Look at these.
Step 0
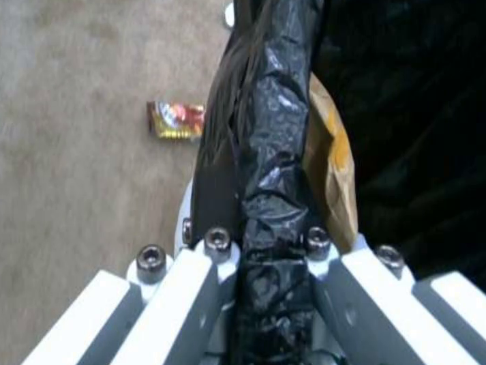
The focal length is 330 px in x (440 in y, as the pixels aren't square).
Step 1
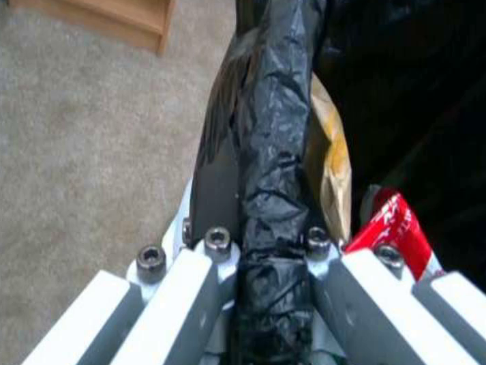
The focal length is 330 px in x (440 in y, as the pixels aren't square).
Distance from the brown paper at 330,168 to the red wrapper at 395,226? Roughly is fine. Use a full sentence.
As the crow flies, the red wrapper at 395,226 to the brown paper at 330,168 is 5 cm.
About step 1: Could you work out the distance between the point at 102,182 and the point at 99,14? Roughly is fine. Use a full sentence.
A string stretched from the point at 102,182 to the point at 99,14 would measure 36 cm.
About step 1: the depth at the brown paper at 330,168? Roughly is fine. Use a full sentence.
The brown paper at 330,168 has a depth from the camera of 19 cm.
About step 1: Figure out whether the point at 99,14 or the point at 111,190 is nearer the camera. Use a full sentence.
Between the point at 99,14 and the point at 111,190, the nearer to the camera turns out to be the point at 111,190.
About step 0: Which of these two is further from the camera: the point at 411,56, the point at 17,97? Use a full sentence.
Of the two, the point at 411,56 and the point at 17,97, the farther is the point at 17,97.
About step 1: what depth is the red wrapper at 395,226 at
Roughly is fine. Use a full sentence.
The red wrapper at 395,226 has a depth from the camera of 20 cm.
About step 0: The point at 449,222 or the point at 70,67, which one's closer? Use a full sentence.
Checking the point at 70,67 against the point at 449,222, the one with less depth is the point at 449,222.
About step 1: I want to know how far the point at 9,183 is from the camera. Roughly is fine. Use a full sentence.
The point at 9,183 lies at roughly 58 cm from the camera.
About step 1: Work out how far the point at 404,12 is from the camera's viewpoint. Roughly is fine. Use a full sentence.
The z-distance from the camera to the point at 404,12 is 20 cm.
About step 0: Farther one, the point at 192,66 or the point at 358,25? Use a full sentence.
Of the point at 192,66 and the point at 358,25, the more distant from the viewpoint is the point at 192,66.
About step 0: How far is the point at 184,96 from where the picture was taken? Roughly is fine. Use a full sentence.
The scene depth at the point at 184,96 is 64 cm.
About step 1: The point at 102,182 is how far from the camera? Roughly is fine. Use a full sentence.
Looking through the camera, the point at 102,182 is about 67 cm away.
